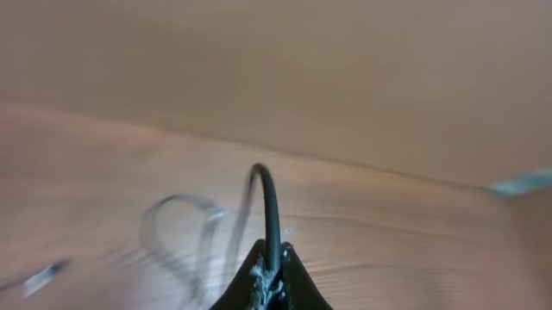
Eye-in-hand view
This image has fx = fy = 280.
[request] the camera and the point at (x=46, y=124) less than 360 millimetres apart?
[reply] no
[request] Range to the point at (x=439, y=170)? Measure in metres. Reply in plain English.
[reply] From the lens, the point at (x=439, y=170) is about 0.774 metres away.
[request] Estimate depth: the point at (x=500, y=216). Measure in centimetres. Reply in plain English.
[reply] The point at (x=500, y=216) lies at roughly 87.6 centimetres from the camera.
